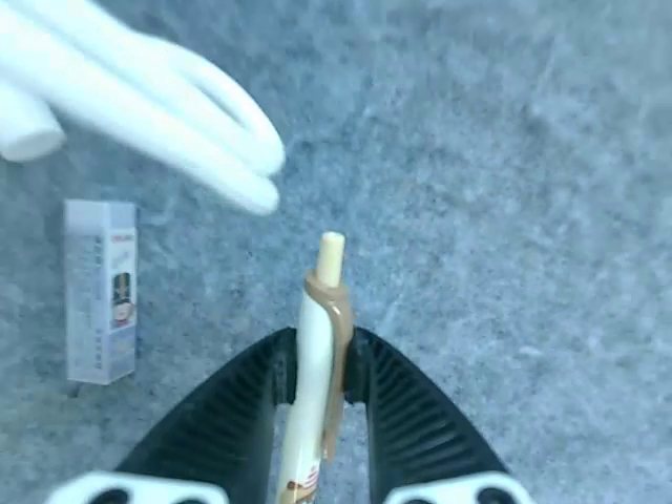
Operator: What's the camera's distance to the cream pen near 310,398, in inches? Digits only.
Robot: 4.9
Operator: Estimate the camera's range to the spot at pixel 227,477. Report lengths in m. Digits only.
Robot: 0.079
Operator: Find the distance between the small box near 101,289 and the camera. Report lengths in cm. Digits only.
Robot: 15.3
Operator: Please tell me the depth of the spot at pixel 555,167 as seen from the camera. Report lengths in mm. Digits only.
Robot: 154
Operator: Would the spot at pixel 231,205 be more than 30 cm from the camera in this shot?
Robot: No.
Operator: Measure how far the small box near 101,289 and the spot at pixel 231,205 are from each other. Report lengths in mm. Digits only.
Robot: 49
